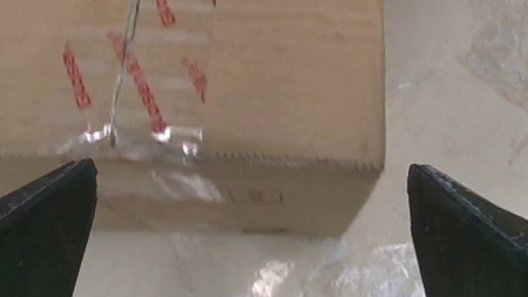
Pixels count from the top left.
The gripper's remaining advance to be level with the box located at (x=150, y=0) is 7.6 centimeters.
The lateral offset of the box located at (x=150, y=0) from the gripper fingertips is 3.9 centimeters left.
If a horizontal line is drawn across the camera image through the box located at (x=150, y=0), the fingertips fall below it.
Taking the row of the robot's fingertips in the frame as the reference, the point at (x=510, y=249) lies below it.
